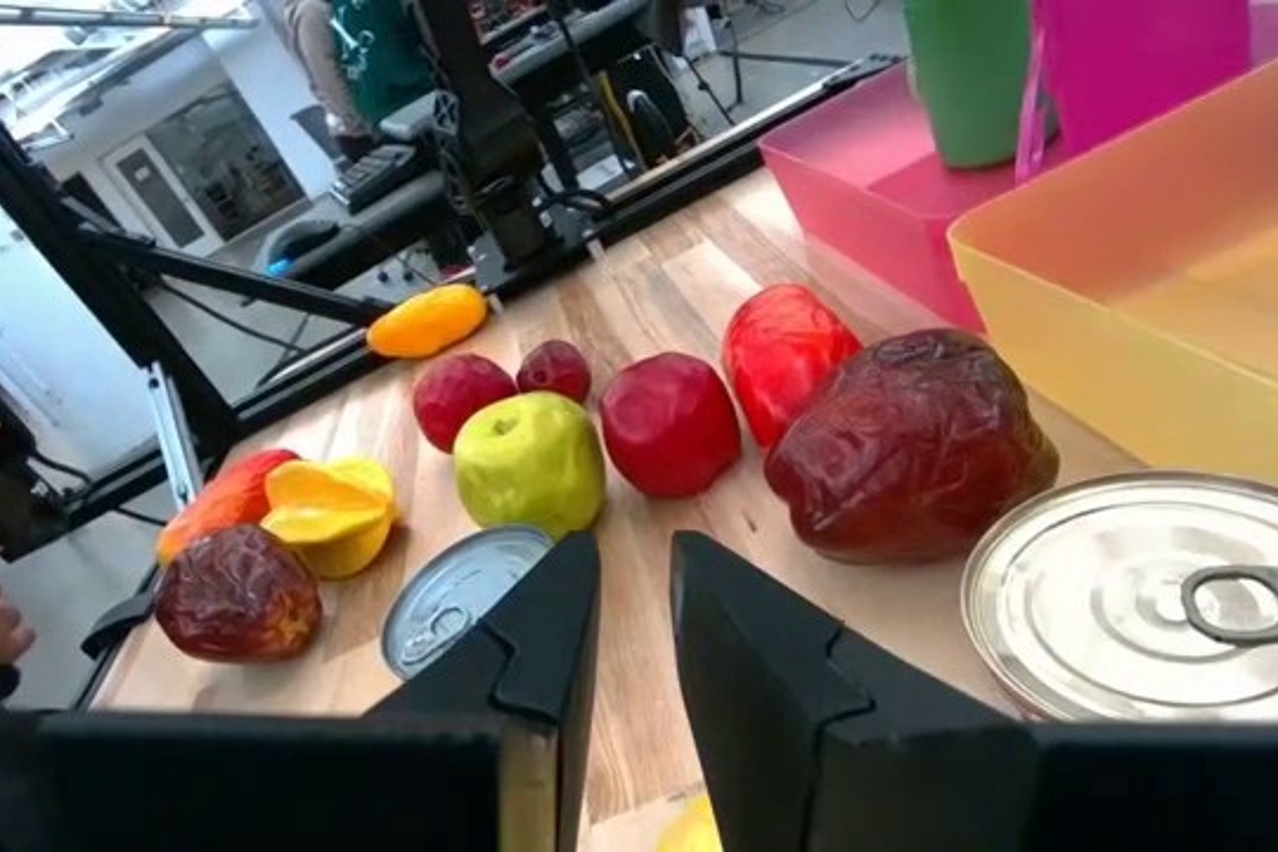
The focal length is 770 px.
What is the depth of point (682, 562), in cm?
9.5
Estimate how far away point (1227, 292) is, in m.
0.312
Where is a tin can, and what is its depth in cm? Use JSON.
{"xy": [479, 566], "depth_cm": 34.6}
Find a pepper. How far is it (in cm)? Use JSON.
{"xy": [436, 318], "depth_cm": 69.7}
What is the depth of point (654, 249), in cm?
65.7
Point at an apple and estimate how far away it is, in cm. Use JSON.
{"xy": [531, 481], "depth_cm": 35.6}
